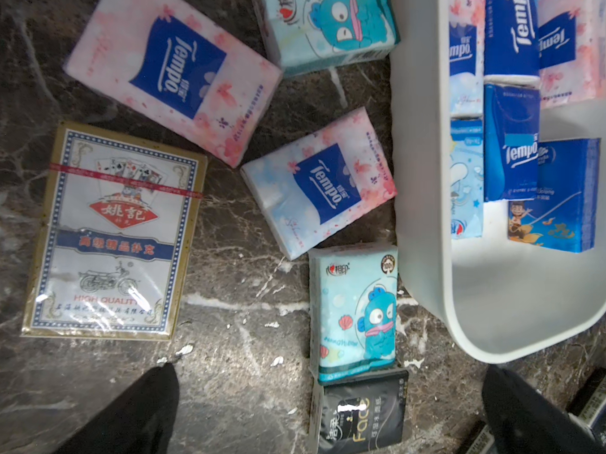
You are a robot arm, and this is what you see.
[request] Turn the picture a quarter turn clockwise: would the pink Tempo pack seen at (152, 54) be below or above the teal cartoon pack seen at (352, 272)?
A) below B) above
[reply] B
[request] Tallying items from right to left across the image, does the teal cartoon pack seen at (352, 272) get tallied before the pink Tempo pack seen at (152, 54)?
A) no B) yes
[reply] B
